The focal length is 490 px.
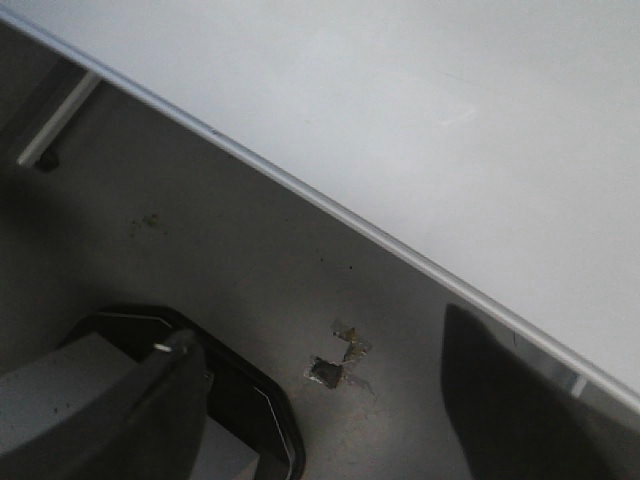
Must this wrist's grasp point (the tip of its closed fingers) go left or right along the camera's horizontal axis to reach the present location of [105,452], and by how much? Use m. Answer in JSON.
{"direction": "left", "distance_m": 0.031}

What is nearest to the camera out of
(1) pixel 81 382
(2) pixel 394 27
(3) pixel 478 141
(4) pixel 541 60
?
(4) pixel 541 60

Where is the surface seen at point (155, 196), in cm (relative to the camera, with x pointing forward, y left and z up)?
(113.6, 37.1, 7.4)

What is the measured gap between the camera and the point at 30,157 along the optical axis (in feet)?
3.535

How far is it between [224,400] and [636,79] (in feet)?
2.669

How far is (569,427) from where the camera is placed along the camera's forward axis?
2.79 inches

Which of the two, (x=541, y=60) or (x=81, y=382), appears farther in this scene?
(x=81, y=382)

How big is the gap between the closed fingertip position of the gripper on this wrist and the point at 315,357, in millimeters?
954

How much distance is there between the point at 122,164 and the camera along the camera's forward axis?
1155 mm

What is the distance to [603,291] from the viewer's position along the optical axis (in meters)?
0.362

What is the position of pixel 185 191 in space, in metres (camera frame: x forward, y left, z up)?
(1.137, 0.303, 0.085)

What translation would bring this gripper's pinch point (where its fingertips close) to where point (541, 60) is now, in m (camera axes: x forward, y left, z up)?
(0.171, -0.127, 0.129)

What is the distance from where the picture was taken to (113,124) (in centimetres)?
117.7

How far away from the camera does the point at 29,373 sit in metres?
0.681

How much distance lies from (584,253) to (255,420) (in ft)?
2.310

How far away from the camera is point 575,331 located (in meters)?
0.397

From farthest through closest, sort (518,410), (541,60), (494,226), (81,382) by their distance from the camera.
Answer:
(81,382) > (494,226) > (541,60) > (518,410)

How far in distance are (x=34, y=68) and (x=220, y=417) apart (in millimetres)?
834

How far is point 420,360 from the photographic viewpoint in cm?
103.0

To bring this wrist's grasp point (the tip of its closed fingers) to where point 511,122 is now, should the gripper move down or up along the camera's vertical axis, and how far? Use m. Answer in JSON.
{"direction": "up", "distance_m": 0.100}

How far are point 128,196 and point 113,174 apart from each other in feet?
0.216

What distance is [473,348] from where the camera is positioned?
0.097 metres

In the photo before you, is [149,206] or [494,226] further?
[149,206]

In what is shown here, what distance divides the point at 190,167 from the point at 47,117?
12.57 inches

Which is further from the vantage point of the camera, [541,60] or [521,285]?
[521,285]

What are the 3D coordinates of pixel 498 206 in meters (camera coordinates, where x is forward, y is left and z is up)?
(0.362, -0.133, 0.016)

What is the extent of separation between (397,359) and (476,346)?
0.977 metres
